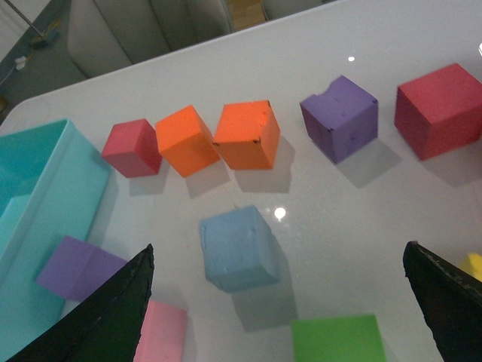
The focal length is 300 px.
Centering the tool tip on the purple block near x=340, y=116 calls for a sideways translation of 9.5 cm right.
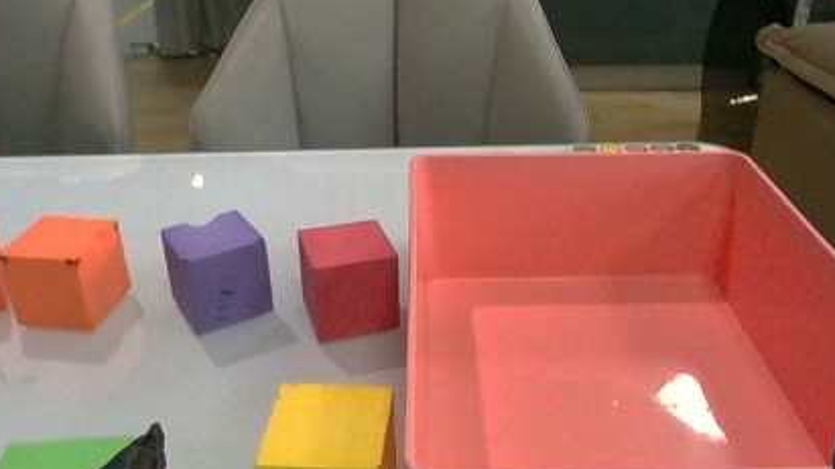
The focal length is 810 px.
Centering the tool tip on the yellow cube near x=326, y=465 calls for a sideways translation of 4.4 cm left.
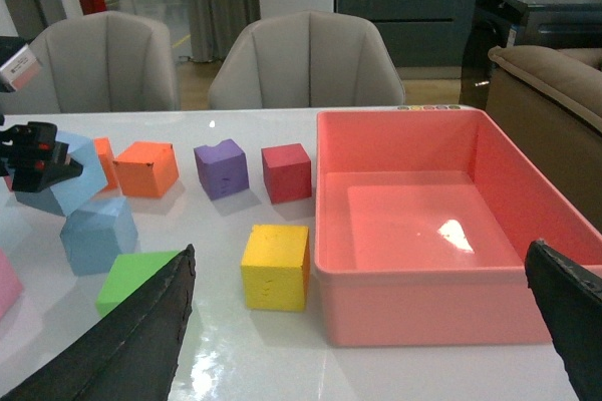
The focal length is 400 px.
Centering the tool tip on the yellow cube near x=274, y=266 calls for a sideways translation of 4.3 cm left.
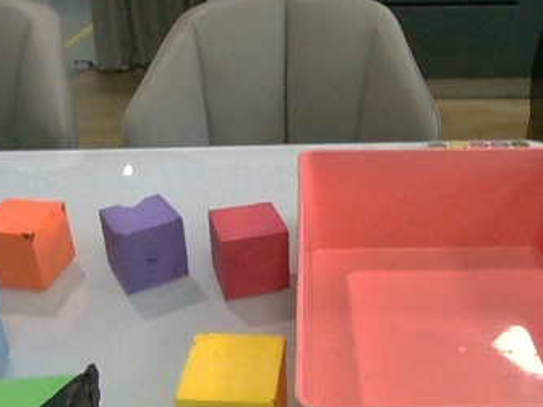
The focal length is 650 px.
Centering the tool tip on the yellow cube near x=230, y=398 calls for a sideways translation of 4.2 cm left.
